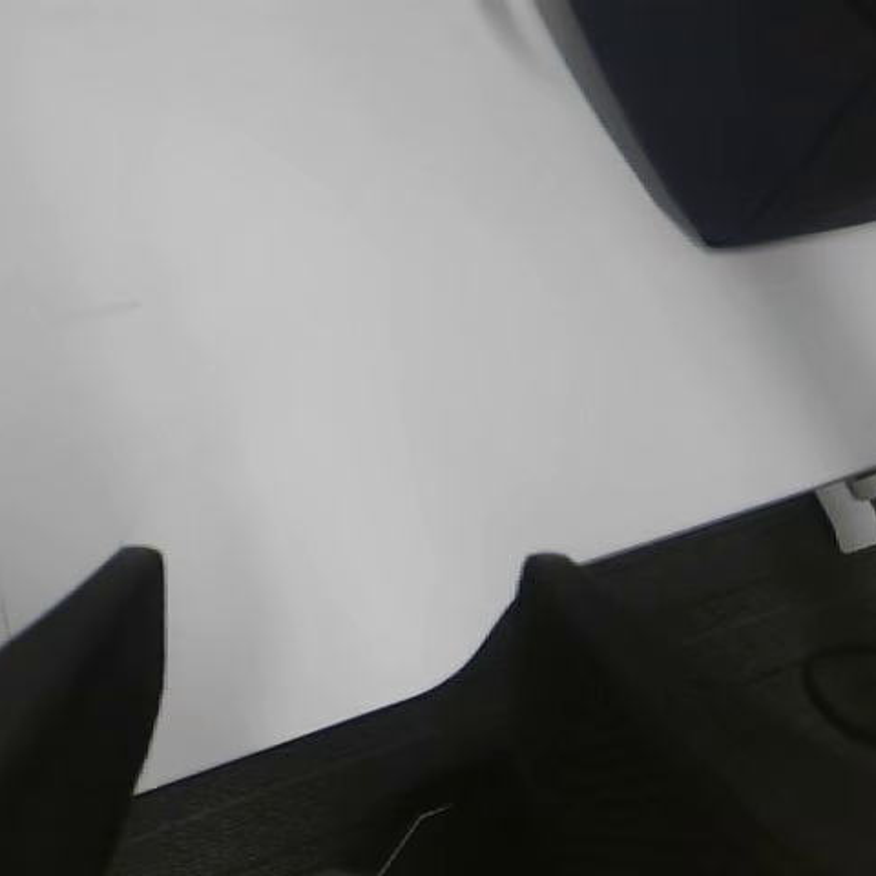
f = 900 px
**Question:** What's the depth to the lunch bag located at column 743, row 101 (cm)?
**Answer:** Roughly 38.0 cm.

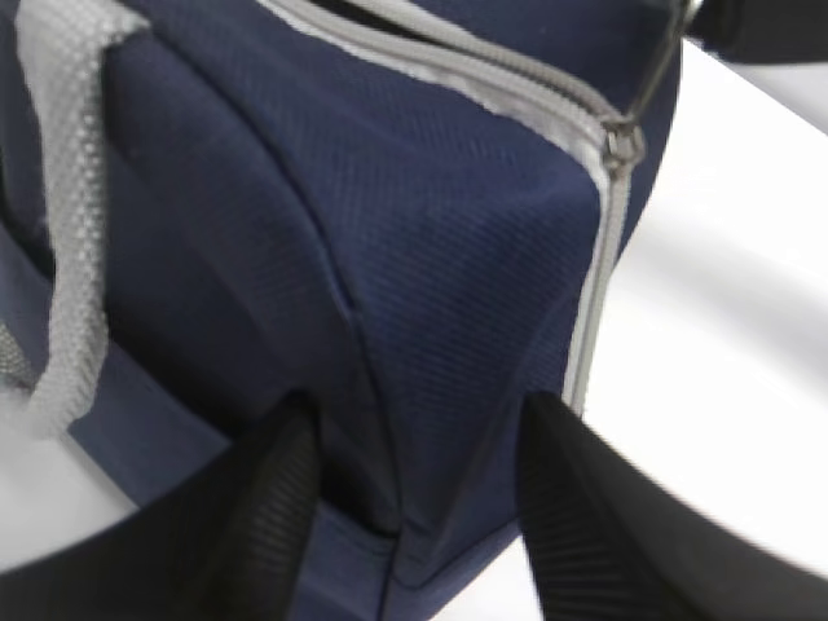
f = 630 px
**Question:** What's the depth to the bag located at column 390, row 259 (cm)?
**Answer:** Roughly 9.0 cm.

